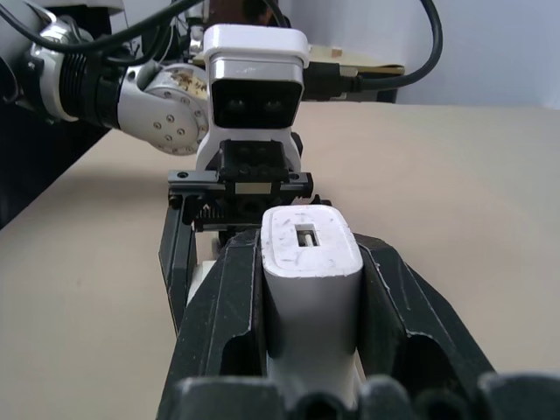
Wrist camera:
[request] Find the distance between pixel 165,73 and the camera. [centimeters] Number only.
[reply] 24.7
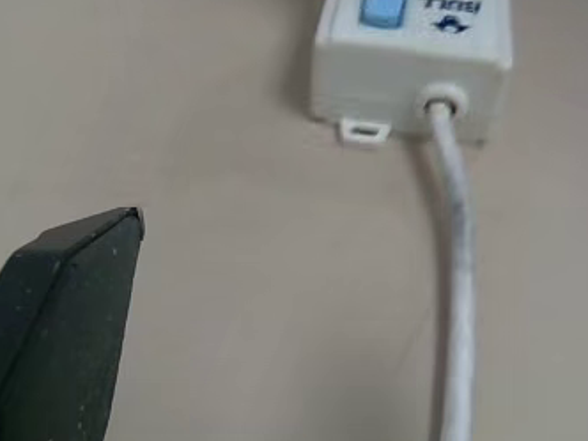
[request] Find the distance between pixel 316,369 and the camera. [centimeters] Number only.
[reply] 17.4
